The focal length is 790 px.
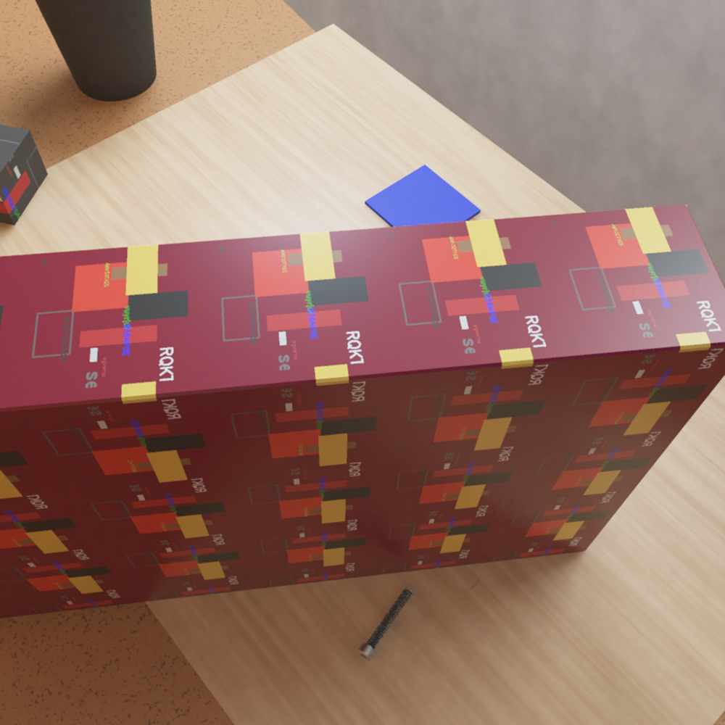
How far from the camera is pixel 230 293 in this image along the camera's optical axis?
0.785ft

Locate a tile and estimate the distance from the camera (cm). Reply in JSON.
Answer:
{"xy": [421, 201], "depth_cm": 51.3}

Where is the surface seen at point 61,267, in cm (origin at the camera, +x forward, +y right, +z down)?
(24.3, -9.2, -2.9)

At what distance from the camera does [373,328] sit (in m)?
0.234

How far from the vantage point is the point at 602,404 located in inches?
10.16

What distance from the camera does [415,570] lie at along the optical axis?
1.266ft

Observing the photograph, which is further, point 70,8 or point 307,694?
point 70,8

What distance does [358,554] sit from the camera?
0.355 meters

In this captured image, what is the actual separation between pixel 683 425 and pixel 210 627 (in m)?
0.228

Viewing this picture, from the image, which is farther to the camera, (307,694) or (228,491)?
(307,694)

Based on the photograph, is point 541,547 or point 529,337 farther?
point 541,547

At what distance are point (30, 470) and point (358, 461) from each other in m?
0.105

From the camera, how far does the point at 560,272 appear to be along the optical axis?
24.7 centimetres

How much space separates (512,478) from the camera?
0.302m

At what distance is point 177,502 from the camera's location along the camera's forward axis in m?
0.282

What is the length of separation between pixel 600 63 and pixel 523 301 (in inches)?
24.88

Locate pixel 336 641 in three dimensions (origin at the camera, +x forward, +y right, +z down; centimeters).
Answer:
(36.7, -1.2, 12.9)

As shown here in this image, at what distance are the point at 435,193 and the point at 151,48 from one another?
225mm
